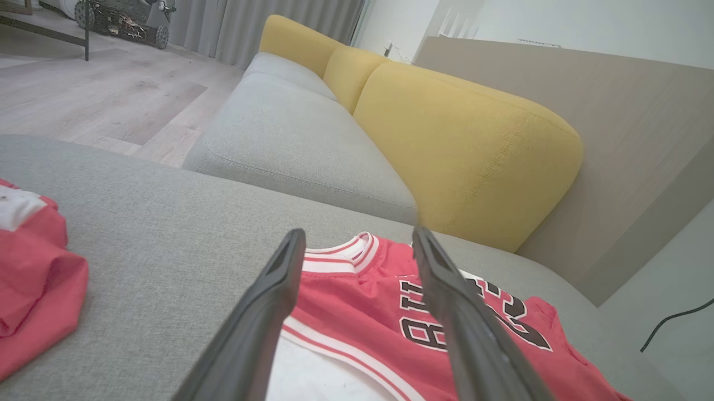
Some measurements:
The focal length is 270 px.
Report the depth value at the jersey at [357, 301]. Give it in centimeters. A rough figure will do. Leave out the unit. 23
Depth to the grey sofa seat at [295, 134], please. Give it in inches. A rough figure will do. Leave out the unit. 27
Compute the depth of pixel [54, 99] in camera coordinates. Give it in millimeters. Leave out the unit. 1047
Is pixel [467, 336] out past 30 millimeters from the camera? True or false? true
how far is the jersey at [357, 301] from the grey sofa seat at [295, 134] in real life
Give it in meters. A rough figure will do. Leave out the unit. 0.55
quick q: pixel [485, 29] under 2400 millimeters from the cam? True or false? true
